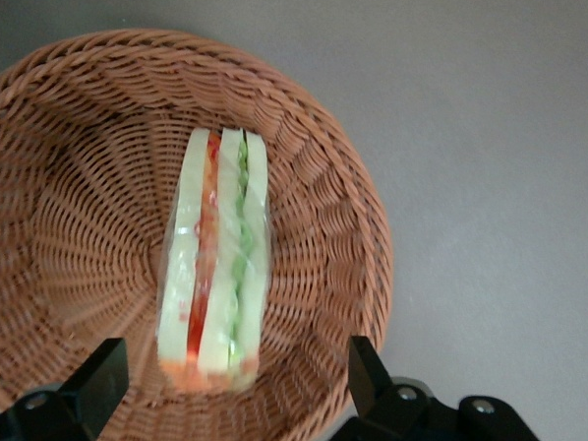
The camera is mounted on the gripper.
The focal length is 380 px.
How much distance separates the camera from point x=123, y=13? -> 25.8 cm
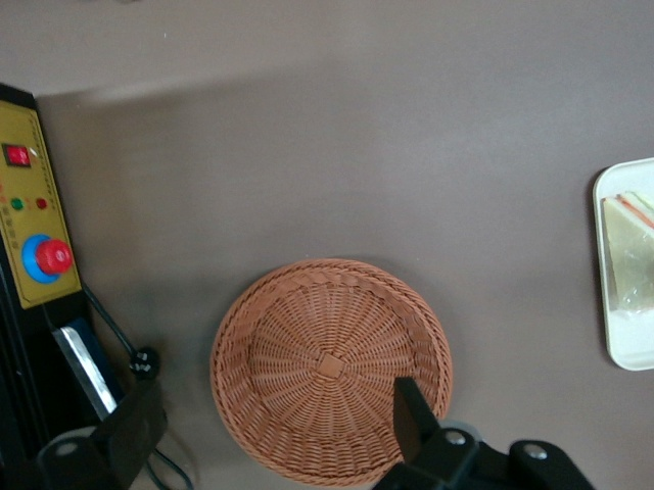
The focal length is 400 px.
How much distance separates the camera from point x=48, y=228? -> 48.5 cm
